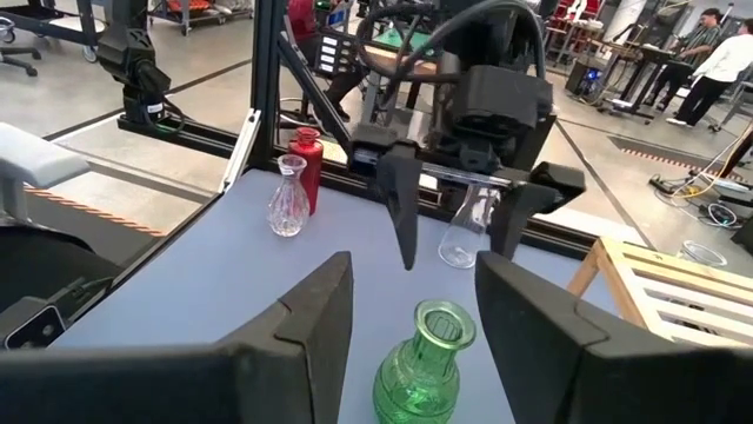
[request] If I want the fingers aimed exactly at the green bottle at (417, 382), how do I shift them without going forward, in cm?
[reply] 2.5cm right, 19.8cm down
